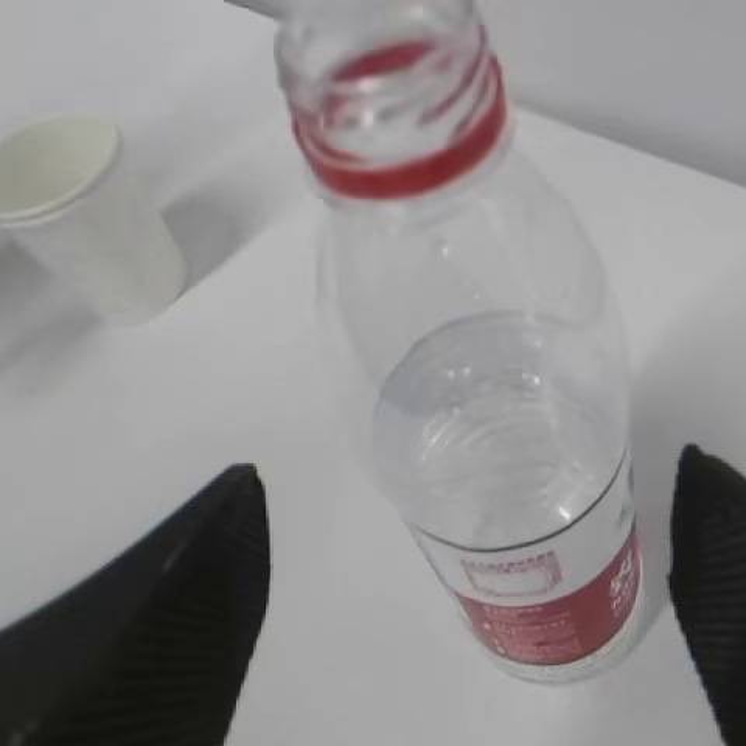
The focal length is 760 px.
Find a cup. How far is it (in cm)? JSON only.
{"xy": [70, 218], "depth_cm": 33.8}
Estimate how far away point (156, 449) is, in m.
0.359
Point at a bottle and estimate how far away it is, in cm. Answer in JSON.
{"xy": [515, 513], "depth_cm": 16.6}
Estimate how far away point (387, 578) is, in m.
0.300
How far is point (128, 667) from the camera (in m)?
0.075
